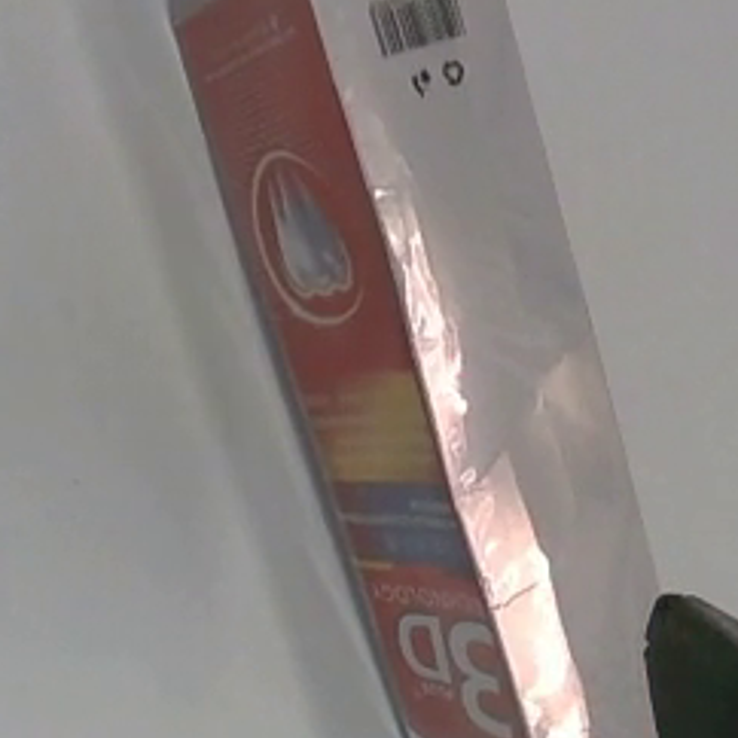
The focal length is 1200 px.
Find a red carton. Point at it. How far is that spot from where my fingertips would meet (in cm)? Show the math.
Where the fingertips would meet: at (297, 627), depth ≈ 14.9 cm
Red carton: at (358, 80), depth ≈ 20.2 cm
Ahead = object depth - fingertip depth = 20.2 - 14.9 = 5.3 cm
Right of the fingertips ≈ 1.0 cm
Down from the fingertips ≈ -8.6 cm
Straight-line distance = √(ahead² + right² + down²) = √(5.3² + 1.0² + (-8.6)²) = 10.2 cm
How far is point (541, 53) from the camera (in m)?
0.283
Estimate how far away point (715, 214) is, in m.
0.314
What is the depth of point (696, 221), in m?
0.312
